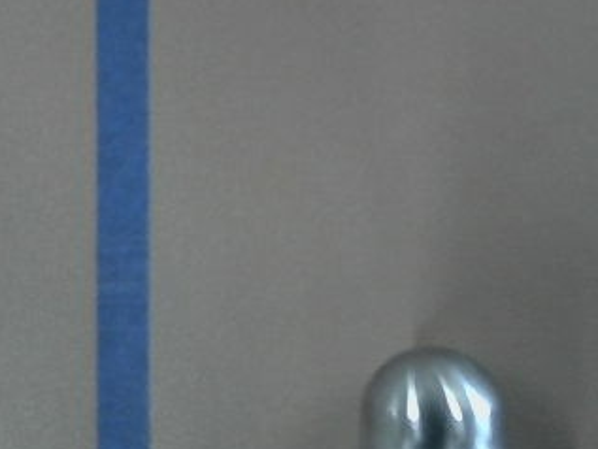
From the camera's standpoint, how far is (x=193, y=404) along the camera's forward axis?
0.17m

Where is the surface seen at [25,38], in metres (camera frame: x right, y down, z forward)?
(-0.053, -0.036, 0.172)

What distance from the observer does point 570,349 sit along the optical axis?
164 mm

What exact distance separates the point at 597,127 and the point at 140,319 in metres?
0.09

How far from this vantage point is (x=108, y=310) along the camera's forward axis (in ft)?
0.57

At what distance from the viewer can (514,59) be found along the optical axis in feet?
0.53

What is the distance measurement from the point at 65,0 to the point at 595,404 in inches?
5.01

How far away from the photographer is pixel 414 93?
164 mm

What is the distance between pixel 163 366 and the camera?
0.17 meters

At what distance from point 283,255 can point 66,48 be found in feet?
0.19

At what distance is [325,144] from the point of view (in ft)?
0.55

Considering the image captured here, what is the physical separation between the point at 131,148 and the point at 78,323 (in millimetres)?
35

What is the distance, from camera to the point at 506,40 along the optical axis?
0.530 ft

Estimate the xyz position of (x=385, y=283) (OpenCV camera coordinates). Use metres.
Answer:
(0.017, 0.011, 0.168)

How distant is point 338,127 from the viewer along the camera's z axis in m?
0.17

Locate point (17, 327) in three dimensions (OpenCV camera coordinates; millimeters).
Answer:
(-54, 20, 176)
